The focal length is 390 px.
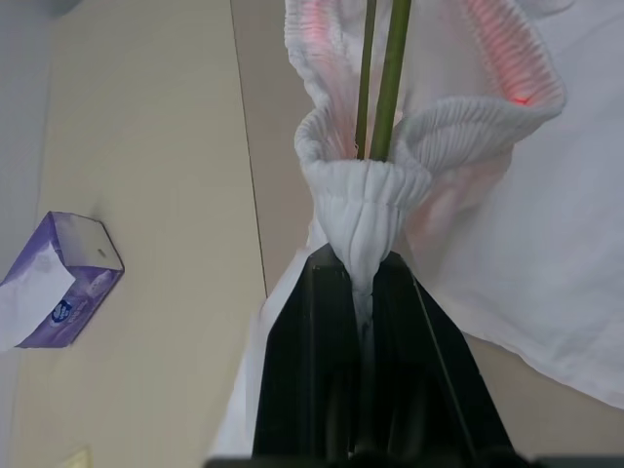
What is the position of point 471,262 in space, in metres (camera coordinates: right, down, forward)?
(0.093, 0.015, 0.222)

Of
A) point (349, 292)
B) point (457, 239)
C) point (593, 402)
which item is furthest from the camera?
point (457, 239)

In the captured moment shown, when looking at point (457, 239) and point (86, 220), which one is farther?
point (86, 220)

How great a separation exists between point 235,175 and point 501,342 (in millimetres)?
252

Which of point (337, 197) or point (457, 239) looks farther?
point (457, 239)

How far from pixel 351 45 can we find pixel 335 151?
5.2 centimetres

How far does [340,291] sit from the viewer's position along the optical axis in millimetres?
67

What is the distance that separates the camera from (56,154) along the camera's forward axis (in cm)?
55.4

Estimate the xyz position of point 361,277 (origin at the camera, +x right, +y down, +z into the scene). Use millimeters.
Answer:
(9, 8, 72)

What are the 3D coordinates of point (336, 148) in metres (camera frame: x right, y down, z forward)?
(0.006, -0.021, 0.094)

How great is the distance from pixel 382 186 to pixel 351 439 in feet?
0.138

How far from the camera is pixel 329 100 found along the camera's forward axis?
0.339ft

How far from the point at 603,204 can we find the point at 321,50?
17.1cm

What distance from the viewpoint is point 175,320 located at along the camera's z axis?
0.347m

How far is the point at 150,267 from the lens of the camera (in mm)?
386

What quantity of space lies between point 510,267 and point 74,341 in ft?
1.441

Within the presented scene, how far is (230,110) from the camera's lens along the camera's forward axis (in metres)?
0.378

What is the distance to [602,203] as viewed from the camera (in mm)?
196

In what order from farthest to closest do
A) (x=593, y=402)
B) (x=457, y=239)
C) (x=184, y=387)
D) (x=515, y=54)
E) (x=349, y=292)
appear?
1. (x=184, y=387)
2. (x=457, y=239)
3. (x=593, y=402)
4. (x=515, y=54)
5. (x=349, y=292)

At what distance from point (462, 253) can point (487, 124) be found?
0.150 meters

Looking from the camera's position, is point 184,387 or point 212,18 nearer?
point 184,387

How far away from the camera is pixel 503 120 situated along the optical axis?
0.289 feet

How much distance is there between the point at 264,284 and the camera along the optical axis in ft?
0.986
